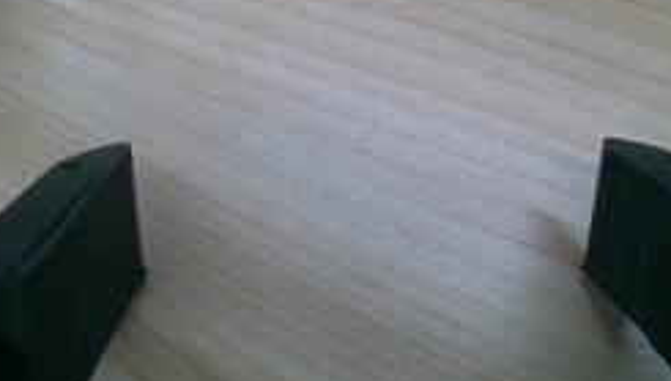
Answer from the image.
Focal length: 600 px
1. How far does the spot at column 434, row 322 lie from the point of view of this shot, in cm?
10.2 cm
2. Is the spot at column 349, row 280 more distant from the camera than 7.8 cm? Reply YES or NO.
YES
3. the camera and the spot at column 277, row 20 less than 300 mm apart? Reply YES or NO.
YES
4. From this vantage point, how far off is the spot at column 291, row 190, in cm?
11.1 cm
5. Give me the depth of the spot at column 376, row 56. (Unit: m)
0.123 m
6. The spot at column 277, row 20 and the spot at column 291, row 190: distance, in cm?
4.0 cm
